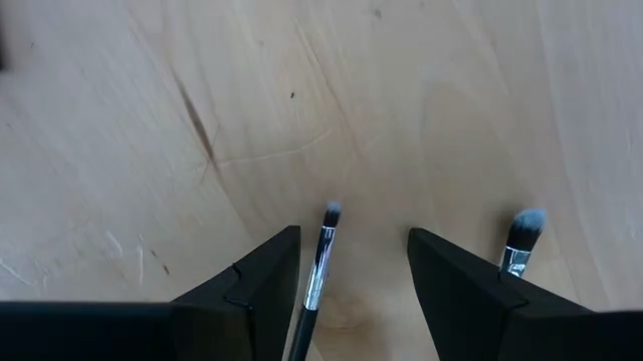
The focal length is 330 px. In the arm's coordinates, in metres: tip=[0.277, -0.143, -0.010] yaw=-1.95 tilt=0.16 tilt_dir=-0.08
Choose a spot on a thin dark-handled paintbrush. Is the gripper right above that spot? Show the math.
Thin dark-handled paintbrush: pixel (320, 263)
Spot straight below the gripper: (354, 240)
Offset right in the image ≈ -0.012 m
Offset up in the image ≈ -0.008 m
Image right, in the arm's axes = (cos(yaw), sin(yaw)) = (cos(-1.95), sin(-1.95)) = (-0.370, -0.929)
Image up, in the arm's axes = (-sin(yaw), cos(yaw)) = (0.929, -0.370)
Move = offset right · image right + offset up · image up = -0.012 · (-0.370, -0.929) + (-0.008) · (0.929, -0.370) = (-0.003, 0.014) m
New position = tip + move = (0.277, -0.143) + (-0.003, 0.014) = (0.274, -0.129) m
Distance to move = √((-0.003)² + 0.014²) = 0.014 m
Lined up (within 0.02 m)? 0.014 < 0.02, so yes
